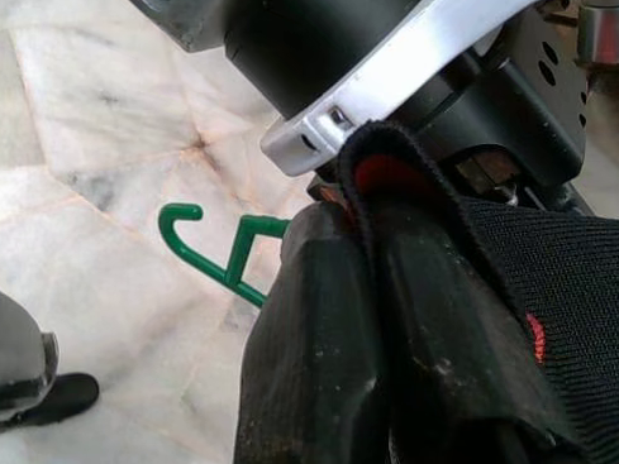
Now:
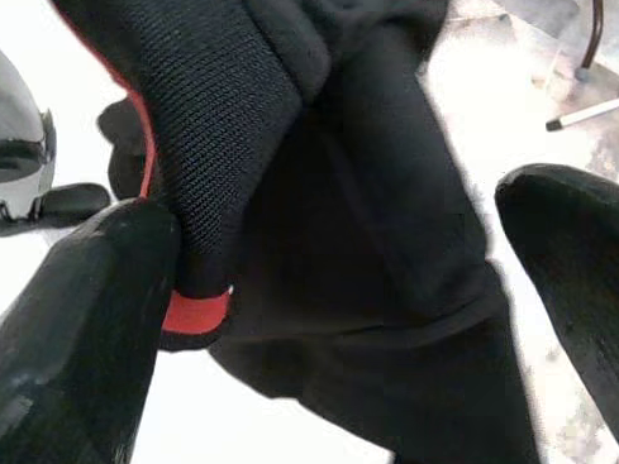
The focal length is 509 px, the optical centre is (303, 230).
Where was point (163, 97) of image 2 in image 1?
moved
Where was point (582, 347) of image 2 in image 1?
on the gripper
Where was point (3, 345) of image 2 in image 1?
on the gripper
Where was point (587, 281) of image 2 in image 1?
on the gripper
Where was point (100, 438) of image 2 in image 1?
on the gripper
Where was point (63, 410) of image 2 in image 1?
on the gripper
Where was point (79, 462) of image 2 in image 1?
on the gripper
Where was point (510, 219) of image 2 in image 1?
on the gripper
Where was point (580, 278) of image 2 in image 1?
on the gripper
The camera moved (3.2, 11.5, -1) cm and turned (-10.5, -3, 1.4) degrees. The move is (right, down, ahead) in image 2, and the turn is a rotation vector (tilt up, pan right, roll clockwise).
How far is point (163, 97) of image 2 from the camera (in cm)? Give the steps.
In image 1: it moved, so can't triangulate
Estimated depth ≈ 8.3 cm
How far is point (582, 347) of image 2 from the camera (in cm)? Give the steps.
In image 1: it moves with the camera, so can't triangulate
Estimated depth ≈ 8.0 cm
